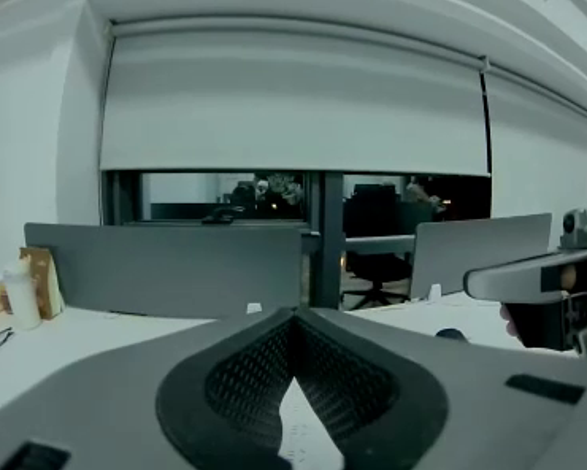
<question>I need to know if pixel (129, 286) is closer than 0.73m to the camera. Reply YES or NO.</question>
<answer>YES</answer>
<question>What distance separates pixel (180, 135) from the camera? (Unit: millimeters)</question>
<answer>751mm from the camera.</answer>
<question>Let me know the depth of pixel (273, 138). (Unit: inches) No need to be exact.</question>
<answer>31in, roughly.</answer>
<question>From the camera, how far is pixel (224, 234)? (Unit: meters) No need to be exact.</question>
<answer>About 0.56m.</answer>
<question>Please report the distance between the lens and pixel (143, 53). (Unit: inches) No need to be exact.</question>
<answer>Depth: 26in.</answer>
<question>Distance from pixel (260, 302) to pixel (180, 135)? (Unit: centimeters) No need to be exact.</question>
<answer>About 63cm apart.</answer>
